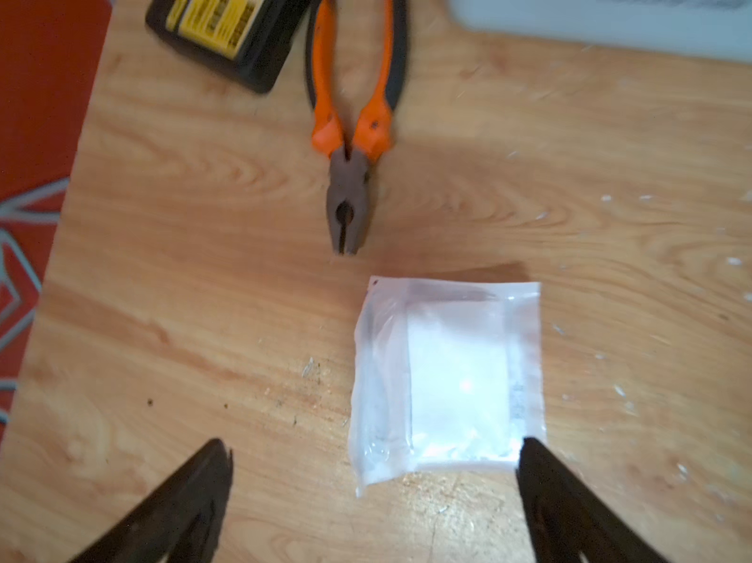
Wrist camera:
Input: What is the up/down distance the TCP must travel in the tool frame to align with the black case at column 256, row 65? [cm] A rough figure will do. Spell it out.
Output: up by eleven centimetres
Input: Is the black case at column 256, row 65 right of the gripper or left of it?
Output: left
Input: Compute the displacement from the fingertips to the pliers at column 351, row 160 in the end-effector frame. [cm] A rough figure will do. Spell it out.
Output: left by one centimetre, up by six centimetres, forward by thirteen centimetres
Input: How far does the yellow label at column 215, row 24 lie from the point of view of this shot? [cm] A rough figure will do. Spell it out.
Output: nineteen centimetres
Input: Is the gripper currently to the right of the yellow label at column 215, row 24, so that it must move left? Reply YES or NO.
Output: YES
Input: Which direction along the image's vertical axis must the gripper shift to point at the yellow label at column 215, row 24?
Output: up
